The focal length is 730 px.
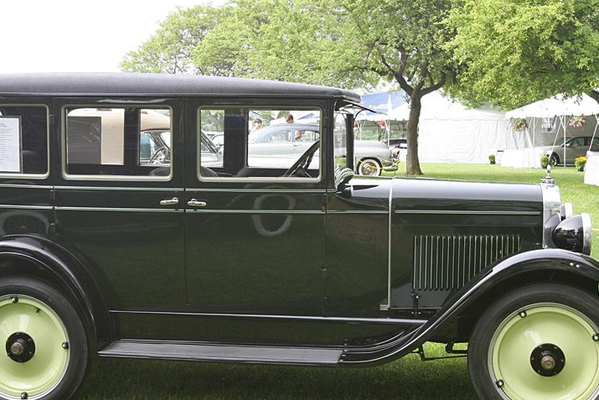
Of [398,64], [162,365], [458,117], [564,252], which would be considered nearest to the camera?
[564,252]

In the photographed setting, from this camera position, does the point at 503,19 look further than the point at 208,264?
Yes

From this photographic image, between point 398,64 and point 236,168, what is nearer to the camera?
point 236,168

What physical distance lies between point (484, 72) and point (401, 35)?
3079 mm

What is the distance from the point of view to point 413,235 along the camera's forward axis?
4821mm

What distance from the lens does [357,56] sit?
1029 inches

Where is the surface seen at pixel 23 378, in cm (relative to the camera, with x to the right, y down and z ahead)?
(-186, 120, 486)

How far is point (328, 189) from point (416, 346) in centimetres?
114

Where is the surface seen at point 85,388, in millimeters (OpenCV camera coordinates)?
(-1537, 1351, 5175)

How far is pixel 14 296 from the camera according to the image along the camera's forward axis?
15.7 feet

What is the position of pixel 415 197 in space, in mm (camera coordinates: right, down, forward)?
(758, -15, 4853)

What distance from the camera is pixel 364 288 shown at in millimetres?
4814

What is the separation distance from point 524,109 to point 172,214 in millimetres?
29774

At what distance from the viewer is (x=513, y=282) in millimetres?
4633

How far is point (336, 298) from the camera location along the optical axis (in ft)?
15.8

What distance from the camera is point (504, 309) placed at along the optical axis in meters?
4.51

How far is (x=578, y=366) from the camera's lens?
14.8 ft

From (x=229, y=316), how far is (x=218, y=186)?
0.88 metres

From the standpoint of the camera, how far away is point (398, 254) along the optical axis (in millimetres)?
4821

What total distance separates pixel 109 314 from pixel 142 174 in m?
0.97

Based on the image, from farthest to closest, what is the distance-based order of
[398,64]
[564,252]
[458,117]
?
[458,117]
[398,64]
[564,252]

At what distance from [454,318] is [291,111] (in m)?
1.66

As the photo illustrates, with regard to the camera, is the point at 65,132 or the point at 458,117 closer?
the point at 65,132
